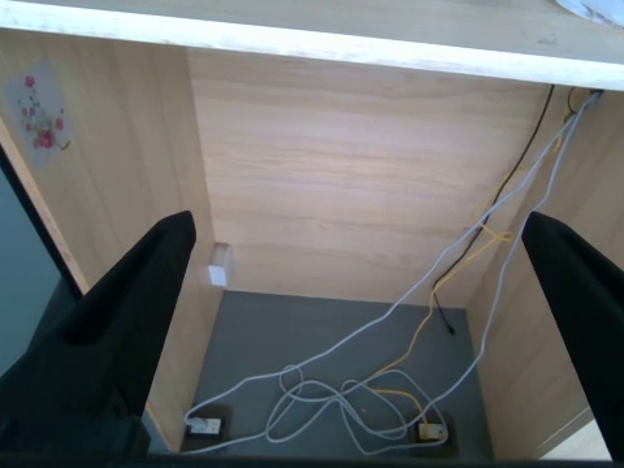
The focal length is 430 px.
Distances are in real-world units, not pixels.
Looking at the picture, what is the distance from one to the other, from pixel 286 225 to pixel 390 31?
2.784 feet

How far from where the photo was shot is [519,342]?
3.194 ft

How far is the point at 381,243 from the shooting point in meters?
1.143

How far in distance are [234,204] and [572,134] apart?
2.430ft

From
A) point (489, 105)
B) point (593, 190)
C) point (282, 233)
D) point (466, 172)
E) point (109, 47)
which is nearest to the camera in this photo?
point (109, 47)

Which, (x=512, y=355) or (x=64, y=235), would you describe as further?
(x=512, y=355)

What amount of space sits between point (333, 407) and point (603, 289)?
3.623ft

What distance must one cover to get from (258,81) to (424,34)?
0.616 m

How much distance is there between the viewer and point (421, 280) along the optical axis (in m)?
1.226

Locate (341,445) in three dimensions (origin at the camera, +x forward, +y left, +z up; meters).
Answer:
(1.054, -0.075, -0.512)

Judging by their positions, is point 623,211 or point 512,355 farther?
point 512,355

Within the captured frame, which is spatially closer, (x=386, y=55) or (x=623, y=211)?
(x=386, y=55)

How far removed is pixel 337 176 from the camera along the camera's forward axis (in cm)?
100.3

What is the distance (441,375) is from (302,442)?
408mm

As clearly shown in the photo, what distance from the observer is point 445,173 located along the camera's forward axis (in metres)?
0.979

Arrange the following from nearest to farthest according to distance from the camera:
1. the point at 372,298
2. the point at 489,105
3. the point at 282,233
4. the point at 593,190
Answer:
the point at 593,190
the point at 489,105
the point at 282,233
the point at 372,298

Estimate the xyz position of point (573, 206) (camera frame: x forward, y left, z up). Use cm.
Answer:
(81.8, -50.0, 5.2)

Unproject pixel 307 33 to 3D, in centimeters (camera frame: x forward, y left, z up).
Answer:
(27.6, 0.2, 12.3)

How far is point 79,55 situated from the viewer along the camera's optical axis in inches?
18.83

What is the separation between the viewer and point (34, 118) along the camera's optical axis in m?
0.401

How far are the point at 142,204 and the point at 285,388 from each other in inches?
26.34

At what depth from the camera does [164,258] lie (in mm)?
109

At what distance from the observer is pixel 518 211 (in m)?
1.024
